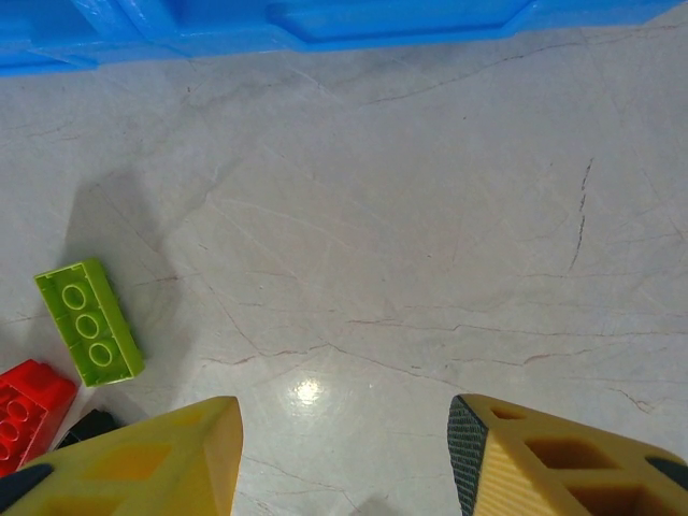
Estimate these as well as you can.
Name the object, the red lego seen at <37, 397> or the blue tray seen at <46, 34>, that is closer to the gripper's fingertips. the blue tray
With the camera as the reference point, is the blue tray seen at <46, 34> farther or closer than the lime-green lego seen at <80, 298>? closer
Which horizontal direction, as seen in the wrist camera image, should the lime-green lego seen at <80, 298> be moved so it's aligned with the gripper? right
